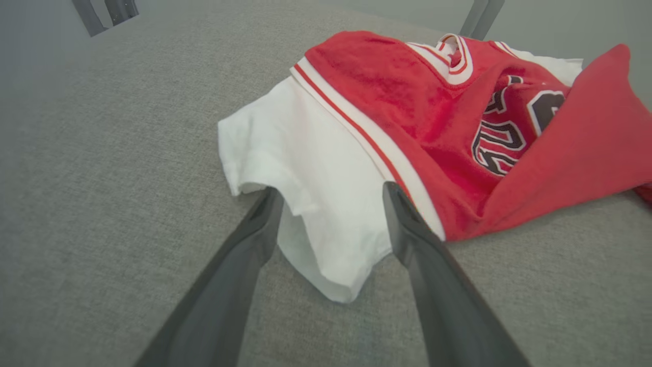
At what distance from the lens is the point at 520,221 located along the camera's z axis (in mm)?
136

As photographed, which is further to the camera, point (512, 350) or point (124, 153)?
point (124, 153)

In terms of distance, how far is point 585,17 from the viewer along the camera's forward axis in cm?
53.0

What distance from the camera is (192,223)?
0.424 ft

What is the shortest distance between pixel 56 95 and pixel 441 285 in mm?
274

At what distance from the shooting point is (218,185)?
0.142 meters

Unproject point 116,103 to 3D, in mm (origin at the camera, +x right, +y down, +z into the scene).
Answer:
(-150, -52, 172)

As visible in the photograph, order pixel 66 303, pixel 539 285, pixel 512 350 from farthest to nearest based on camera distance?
pixel 539 285, pixel 66 303, pixel 512 350

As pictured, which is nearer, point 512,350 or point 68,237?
point 512,350

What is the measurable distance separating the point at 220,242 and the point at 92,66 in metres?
0.207

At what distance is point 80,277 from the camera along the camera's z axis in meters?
0.111

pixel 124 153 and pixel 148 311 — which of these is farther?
pixel 124 153

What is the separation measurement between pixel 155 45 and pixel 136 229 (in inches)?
7.70

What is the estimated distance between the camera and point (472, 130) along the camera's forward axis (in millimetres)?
159

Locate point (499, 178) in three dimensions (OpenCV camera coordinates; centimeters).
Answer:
(10.5, 0.2, 14.6)

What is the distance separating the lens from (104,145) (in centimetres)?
15.0

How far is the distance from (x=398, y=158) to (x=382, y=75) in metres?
0.063

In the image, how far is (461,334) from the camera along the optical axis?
0.055 meters

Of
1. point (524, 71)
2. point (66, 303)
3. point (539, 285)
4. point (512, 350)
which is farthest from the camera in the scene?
point (524, 71)

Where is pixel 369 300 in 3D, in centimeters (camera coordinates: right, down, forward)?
(2.2, 6.0, 12.0)

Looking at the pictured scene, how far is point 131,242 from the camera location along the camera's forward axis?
0.121 meters

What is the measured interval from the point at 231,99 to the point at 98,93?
3.97 inches

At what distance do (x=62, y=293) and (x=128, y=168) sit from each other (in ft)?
0.225
